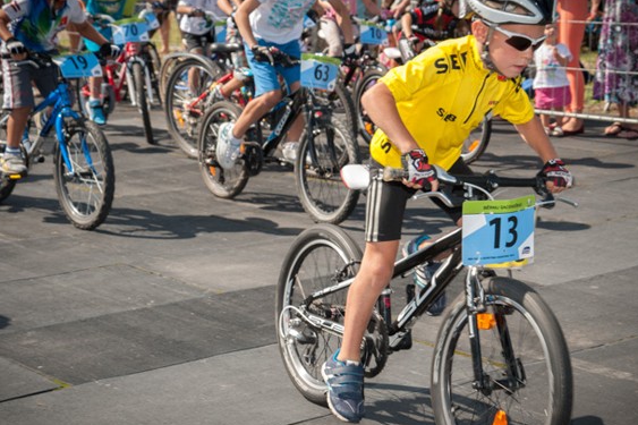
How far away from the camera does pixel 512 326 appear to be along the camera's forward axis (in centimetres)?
447

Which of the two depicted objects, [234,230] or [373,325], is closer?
[373,325]

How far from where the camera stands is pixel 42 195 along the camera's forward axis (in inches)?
423

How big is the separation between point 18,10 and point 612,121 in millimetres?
6907

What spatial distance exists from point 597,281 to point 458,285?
0.91 metres

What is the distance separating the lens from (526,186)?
4.74 meters

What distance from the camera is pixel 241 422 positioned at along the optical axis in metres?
5.39

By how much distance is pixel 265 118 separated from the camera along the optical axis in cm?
1036

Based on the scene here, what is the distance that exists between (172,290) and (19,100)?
291 cm

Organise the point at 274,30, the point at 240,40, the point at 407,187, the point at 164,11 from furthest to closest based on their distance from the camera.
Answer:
the point at 164,11 > the point at 240,40 > the point at 274,30 > the point at 407,187

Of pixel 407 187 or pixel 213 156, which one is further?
pixel 213 156

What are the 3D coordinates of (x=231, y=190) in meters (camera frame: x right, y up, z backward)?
(-0.77, 0.19, -10.39)

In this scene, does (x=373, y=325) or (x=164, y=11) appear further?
(x=164, y=11)

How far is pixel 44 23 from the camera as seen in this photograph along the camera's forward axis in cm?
961

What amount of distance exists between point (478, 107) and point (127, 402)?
2.18 m

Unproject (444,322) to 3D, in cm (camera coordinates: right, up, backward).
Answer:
(51, -44, -473)

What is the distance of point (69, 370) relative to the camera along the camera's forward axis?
19.9 ft

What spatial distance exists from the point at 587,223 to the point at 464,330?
488 cm

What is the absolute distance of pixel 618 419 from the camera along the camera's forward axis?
211 inches

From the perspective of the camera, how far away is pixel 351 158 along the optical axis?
907cm

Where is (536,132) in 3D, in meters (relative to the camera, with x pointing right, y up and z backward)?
(0.98, 0.36, -5.28)

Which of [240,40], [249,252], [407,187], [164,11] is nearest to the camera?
[407,187]

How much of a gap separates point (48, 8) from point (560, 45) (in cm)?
573
